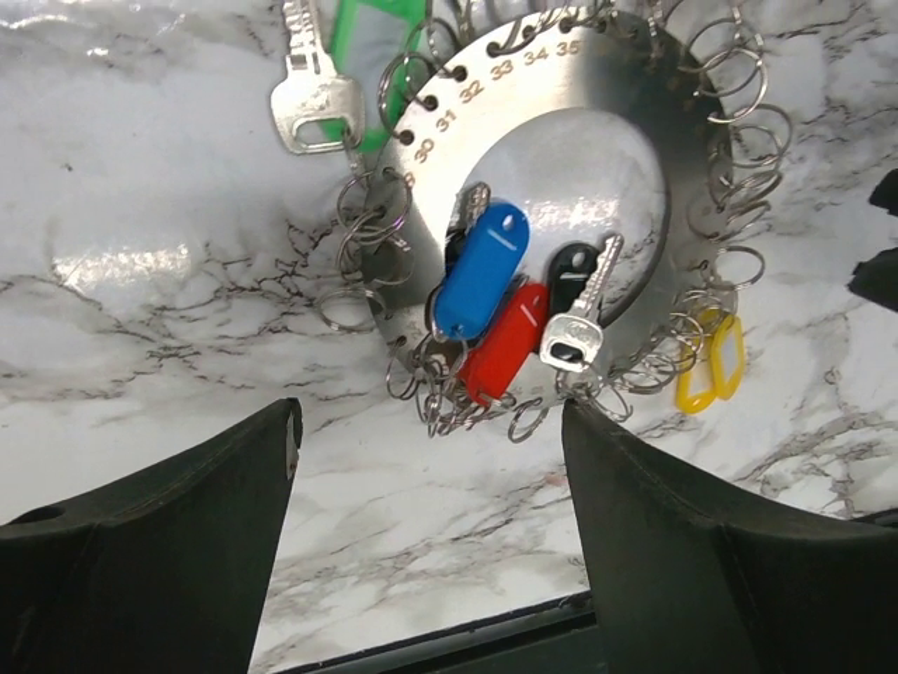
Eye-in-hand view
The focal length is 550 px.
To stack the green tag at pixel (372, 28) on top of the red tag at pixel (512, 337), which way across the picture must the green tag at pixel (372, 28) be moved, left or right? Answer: right
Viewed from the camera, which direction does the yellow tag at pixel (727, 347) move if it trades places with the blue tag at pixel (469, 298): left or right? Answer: left
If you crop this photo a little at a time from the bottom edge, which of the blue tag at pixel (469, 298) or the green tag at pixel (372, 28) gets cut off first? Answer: the blue tag
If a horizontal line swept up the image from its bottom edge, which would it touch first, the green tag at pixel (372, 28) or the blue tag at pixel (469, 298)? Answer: the blue tag
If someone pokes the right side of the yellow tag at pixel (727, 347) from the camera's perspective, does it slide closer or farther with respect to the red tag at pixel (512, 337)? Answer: closer
